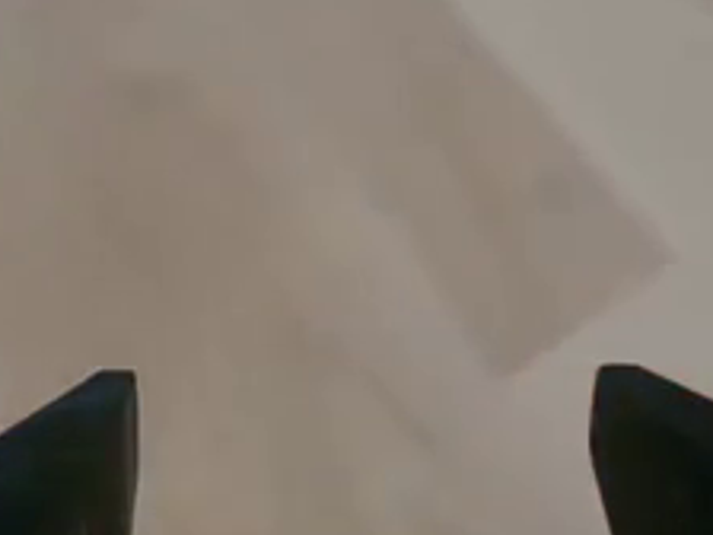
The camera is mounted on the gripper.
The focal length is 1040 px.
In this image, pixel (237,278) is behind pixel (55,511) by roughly 0.195 m.
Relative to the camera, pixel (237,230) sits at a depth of 0.275 m.
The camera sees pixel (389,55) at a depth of 0.279 m.
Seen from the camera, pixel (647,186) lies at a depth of 0.247 m.
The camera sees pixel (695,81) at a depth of 0.252 m.
